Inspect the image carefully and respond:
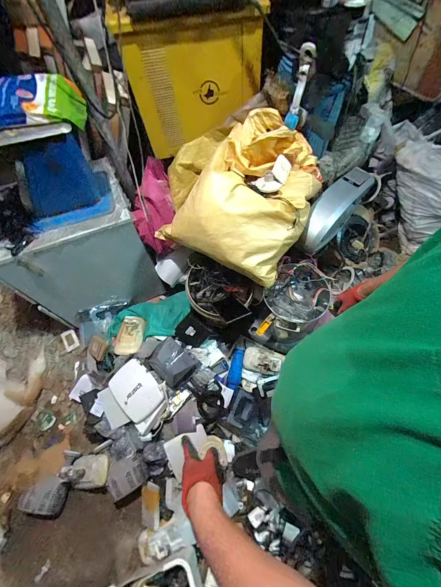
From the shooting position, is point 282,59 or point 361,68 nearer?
point 282,59

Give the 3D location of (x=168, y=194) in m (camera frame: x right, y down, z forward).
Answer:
(-0.232, -0.443, 1.200)

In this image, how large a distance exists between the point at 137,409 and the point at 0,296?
1145 millimetres

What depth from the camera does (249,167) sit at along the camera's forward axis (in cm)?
100.4

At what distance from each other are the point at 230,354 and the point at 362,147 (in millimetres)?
1287

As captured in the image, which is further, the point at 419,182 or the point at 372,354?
the point at 419,182

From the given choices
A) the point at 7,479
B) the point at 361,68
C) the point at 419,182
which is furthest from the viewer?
the point at 419,182

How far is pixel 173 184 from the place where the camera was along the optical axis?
1132 mm

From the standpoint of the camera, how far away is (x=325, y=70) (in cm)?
89.8

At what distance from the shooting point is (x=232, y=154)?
3.222 ft

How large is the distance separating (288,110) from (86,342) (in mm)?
1352

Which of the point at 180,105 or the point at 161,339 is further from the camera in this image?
the point at 161,339

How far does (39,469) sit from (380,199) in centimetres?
227.0

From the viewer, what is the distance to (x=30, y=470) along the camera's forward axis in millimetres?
1167

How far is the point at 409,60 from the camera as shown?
1537 mm

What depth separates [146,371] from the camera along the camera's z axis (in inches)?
44.22

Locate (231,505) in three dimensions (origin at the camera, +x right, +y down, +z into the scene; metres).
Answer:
(0.048, 0.902, 1.047)

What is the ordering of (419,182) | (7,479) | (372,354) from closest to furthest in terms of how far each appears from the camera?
(372,354), (7,479), (419,182)

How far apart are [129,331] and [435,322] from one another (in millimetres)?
1192

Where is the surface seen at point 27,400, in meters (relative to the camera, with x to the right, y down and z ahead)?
(-0.931, 0.525, 1.275)

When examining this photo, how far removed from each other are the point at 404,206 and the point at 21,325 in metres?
2.267

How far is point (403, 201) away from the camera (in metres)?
1.417

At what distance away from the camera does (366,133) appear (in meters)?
1.303
